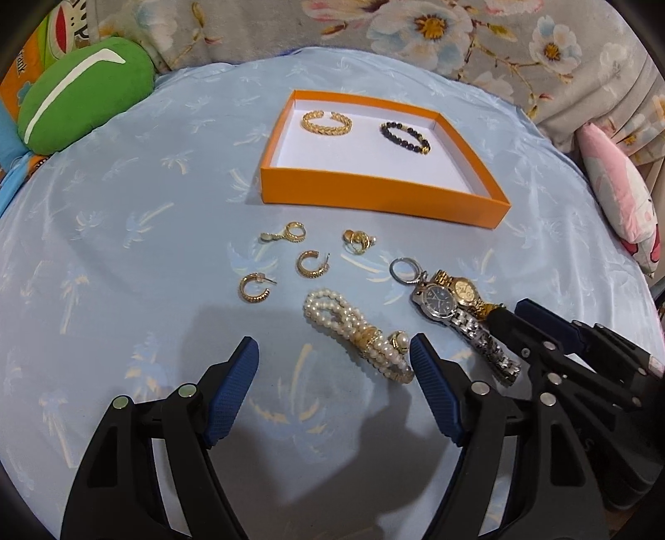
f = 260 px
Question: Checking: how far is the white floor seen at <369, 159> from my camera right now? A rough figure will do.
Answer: 0.24 metres

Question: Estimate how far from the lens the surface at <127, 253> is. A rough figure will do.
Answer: 0.14 metres

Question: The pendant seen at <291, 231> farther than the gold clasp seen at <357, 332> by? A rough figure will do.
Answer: 0.05 metres

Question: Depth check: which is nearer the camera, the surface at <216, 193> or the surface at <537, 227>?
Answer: the surface at <216, 193>

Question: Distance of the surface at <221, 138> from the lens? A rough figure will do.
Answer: 0.24 metres

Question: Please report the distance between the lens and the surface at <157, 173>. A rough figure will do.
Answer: 0.20 metres

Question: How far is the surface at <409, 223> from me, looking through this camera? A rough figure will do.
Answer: 0.19 metres

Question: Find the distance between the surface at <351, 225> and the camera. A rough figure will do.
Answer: 0.18 metres

